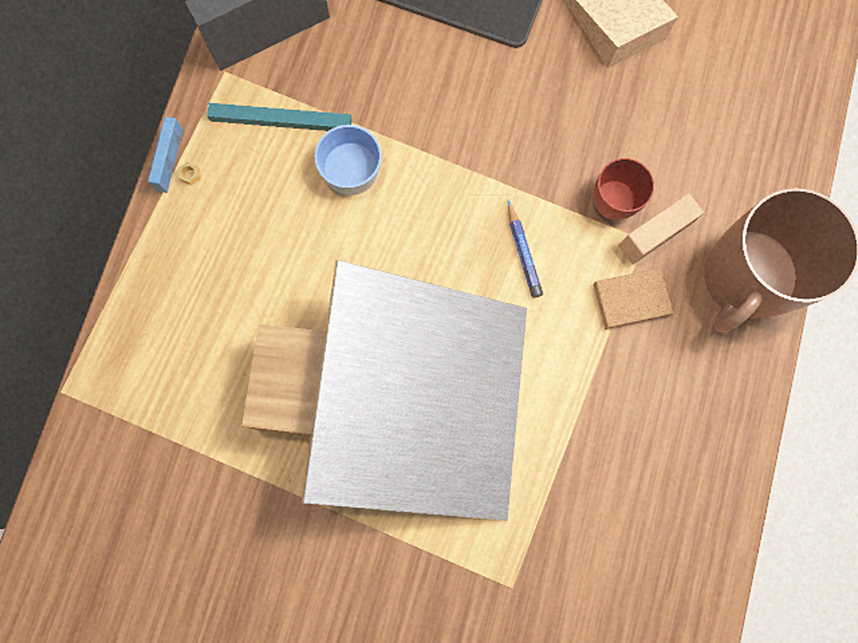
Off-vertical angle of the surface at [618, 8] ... 75 degrees
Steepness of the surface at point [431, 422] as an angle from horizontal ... 30 degrees
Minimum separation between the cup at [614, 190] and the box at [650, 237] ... 1 centimetre
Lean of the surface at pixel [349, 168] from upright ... 90 degrees
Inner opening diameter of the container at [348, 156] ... 5 centimetres
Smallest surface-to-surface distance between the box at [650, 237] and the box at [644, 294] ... 1 centimetre
